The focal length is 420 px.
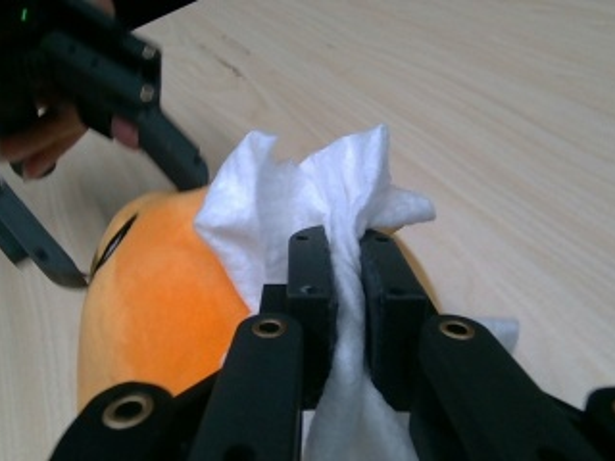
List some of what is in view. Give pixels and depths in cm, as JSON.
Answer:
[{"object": "crumpled white tissue", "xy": [321, 181], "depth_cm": 11.7}, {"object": "plush", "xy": [156, 296], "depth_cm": 10.2}]

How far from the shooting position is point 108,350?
0.10 metres

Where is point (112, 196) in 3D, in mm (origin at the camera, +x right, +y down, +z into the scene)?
(-140, -24, 294)

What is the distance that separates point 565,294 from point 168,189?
0.801 feet

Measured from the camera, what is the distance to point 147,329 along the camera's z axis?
97 millimetres

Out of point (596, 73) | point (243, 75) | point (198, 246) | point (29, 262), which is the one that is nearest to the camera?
point (198, 246)

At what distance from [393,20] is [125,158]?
268mm

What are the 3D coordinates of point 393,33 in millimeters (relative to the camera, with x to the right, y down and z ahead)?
(75, -175, 372)

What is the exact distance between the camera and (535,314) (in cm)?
18.9

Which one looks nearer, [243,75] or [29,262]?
[29,262]

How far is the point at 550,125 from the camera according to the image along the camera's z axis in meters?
0.26

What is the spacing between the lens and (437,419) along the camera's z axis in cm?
6.1

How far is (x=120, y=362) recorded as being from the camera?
0.10 m

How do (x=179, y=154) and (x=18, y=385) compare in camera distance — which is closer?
(x=179, y=154)

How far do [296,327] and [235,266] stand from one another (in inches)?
1.42

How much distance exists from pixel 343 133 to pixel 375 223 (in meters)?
0.19

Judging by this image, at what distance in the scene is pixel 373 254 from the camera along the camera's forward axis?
0.09 meters

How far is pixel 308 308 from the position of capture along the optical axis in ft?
0.24
